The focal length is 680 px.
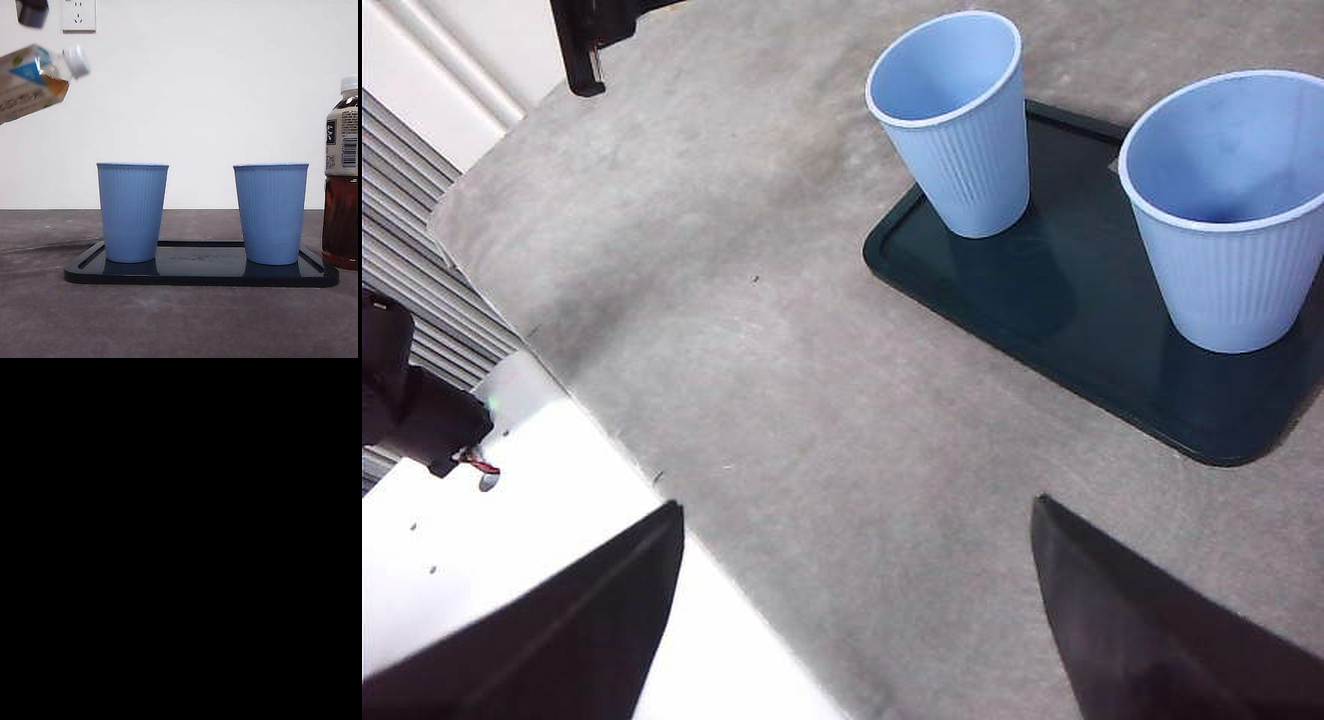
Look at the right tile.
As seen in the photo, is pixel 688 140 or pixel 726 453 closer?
pixel 726 453

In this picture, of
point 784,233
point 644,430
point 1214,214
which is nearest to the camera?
point 1214,214

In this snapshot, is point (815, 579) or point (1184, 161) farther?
point (815, 579)

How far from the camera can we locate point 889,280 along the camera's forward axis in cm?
44.1

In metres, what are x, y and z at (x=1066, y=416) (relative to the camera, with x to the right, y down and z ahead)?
(0.109, 0.030, 0.351)

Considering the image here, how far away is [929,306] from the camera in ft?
1.37

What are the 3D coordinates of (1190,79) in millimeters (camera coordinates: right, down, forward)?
(211, -176, 430)

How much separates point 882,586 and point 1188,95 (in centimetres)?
26.5

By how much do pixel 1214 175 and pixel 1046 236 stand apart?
0.11 m

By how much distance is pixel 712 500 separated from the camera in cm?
41.4

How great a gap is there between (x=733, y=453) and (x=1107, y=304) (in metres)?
0.24

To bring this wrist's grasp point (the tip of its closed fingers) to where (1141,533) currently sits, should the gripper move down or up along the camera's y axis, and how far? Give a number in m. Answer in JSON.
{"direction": "down", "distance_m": 0.051}

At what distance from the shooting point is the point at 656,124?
0.67 metres

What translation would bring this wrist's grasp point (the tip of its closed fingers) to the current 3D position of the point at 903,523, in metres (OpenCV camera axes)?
(0.025, 0.058, 0.234)

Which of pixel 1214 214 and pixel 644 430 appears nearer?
pixel 1214 214

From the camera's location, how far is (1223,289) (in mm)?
279

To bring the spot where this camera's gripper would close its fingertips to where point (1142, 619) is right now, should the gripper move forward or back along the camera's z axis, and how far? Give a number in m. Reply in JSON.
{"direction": "back", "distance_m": 0.041}

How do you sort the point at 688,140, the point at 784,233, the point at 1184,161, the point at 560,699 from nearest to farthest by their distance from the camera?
the point at 560,699 < the point at 1184,161 < the point at 784,233 < the point at 688,140

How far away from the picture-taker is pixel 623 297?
551 mm

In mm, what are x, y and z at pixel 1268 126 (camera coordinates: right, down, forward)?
(175, -98, 288)

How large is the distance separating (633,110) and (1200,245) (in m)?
0.61

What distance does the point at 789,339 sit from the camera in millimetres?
456

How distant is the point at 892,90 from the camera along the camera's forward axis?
0.38 meters

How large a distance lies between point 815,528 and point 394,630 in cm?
32.2

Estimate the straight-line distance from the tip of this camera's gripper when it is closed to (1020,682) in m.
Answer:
0.22

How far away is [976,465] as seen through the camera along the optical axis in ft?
1.17

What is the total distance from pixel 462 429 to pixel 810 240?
30.0cm
